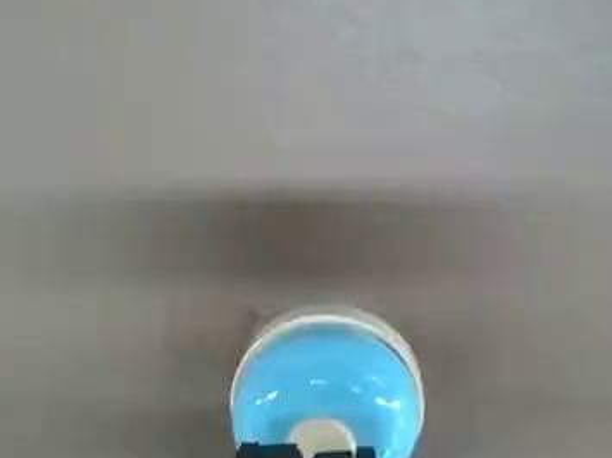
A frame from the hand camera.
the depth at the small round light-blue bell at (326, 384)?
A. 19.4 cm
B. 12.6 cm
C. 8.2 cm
A
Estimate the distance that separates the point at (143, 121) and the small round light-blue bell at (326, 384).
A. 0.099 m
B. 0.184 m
A
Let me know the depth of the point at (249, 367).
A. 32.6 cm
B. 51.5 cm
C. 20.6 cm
C
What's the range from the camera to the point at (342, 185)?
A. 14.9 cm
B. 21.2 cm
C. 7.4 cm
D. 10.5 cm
B
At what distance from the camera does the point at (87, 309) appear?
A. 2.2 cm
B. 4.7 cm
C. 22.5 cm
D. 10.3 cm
C
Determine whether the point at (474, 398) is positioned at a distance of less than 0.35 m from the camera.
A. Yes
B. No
A
